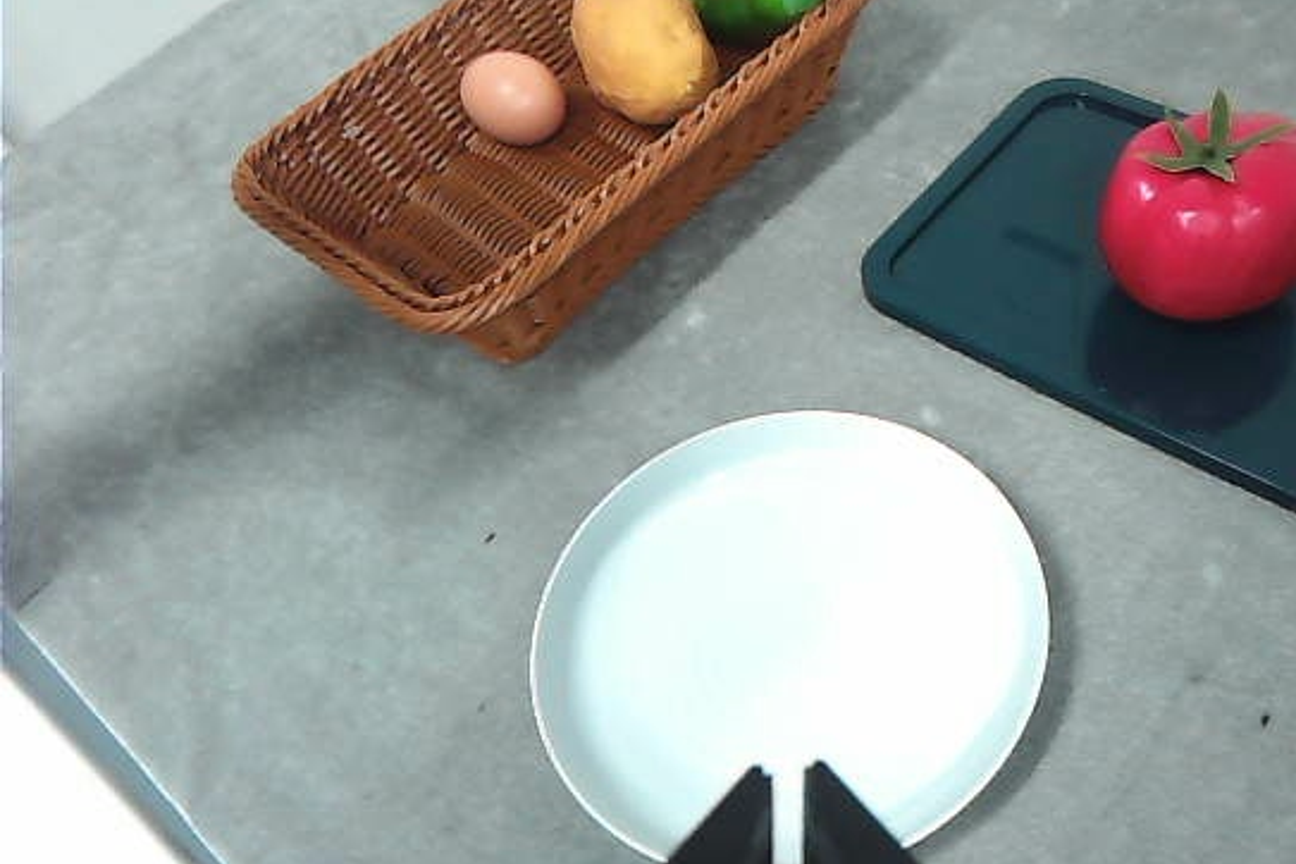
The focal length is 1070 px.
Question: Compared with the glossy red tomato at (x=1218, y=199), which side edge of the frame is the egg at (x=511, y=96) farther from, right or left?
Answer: right

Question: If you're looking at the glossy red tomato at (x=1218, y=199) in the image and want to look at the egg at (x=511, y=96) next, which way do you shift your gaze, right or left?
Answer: left

